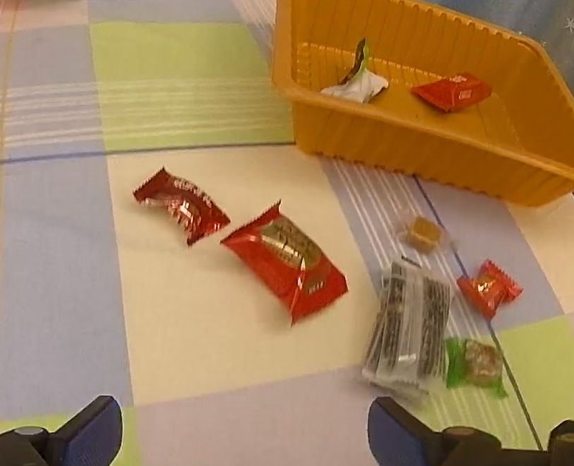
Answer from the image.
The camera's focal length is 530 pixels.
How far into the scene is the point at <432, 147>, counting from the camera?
about 13.8 in
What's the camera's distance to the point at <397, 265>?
about 12.0 in
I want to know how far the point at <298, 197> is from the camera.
about 13.8 in
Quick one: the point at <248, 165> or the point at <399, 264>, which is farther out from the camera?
the point at <248, 165>
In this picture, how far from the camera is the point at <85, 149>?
about 13.2 in
